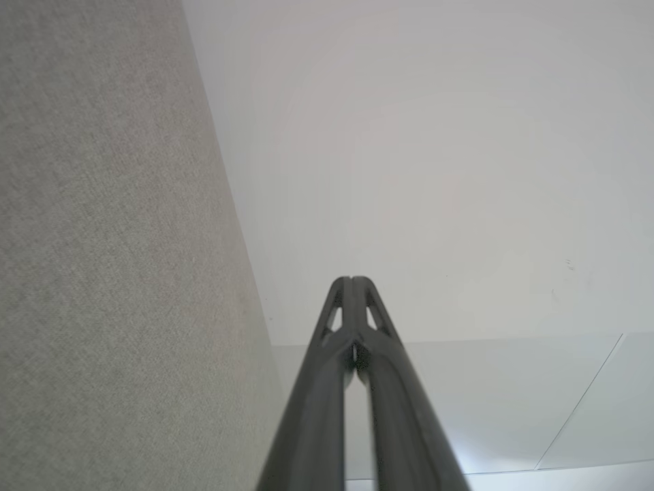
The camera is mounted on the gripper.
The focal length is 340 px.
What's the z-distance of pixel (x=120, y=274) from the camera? approximately 21.8 centimeters
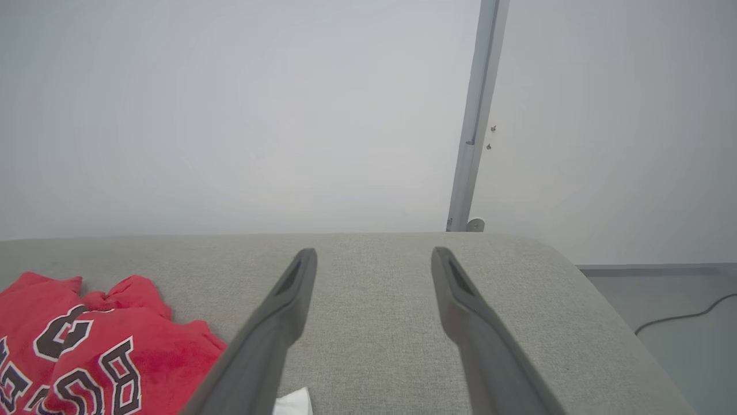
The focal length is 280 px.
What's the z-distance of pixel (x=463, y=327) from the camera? approximately 7.8 centimeters
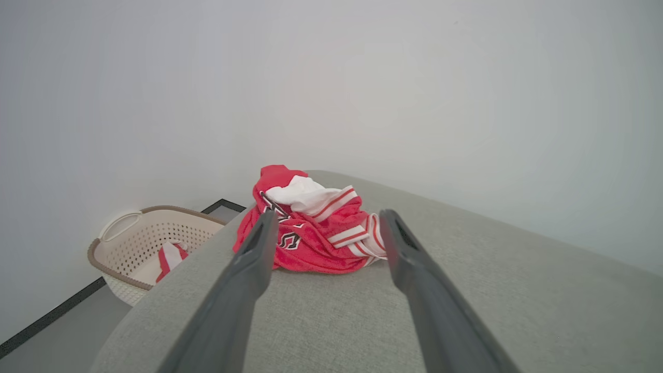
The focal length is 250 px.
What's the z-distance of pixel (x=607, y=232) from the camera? approximately 59.8 centimeters
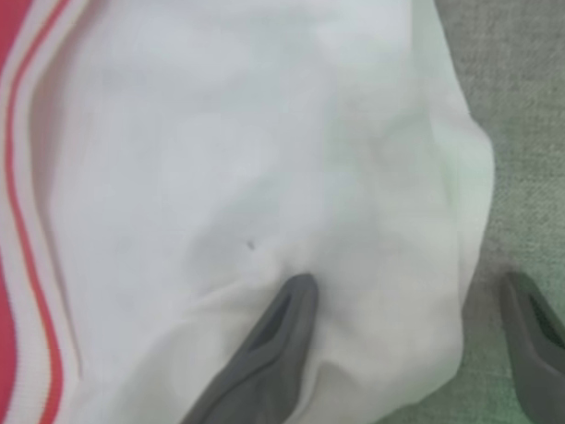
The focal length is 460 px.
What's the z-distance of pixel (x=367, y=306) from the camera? approximately 9.5 centimeters
